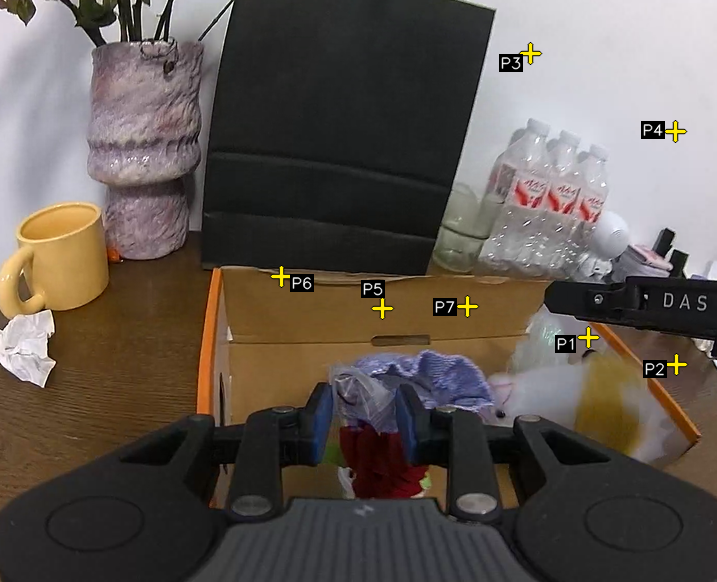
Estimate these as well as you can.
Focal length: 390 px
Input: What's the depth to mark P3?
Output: ~41.9 cm
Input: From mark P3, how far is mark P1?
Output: ~38.7 cm
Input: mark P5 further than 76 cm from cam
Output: No
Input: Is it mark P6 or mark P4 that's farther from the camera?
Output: Mark P4
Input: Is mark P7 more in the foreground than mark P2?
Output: Yes
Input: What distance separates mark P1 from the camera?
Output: ~31.9 cm
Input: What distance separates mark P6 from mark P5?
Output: ~9.1 cm
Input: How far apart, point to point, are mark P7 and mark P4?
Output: ~60.8 cm
